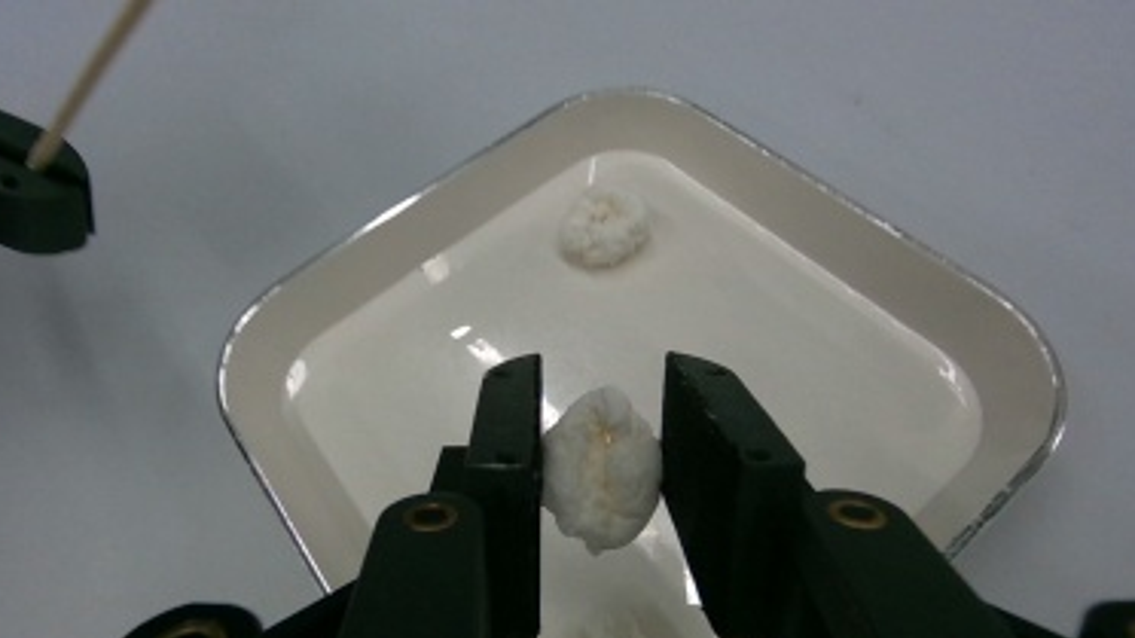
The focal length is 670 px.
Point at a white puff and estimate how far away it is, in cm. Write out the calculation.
Pixel: (599, 471)
Opposite edges: (602, 389), (602, 547)
Size in the image = 547 - 389 = 158 px
Real size ≈ 2.4 cm
Distance from the camera = focal length * real size / size in the image = 670 * 2.4 / 158 = 10.2 cm
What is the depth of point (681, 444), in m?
0.09
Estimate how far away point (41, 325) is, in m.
0.20
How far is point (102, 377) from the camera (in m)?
0.19
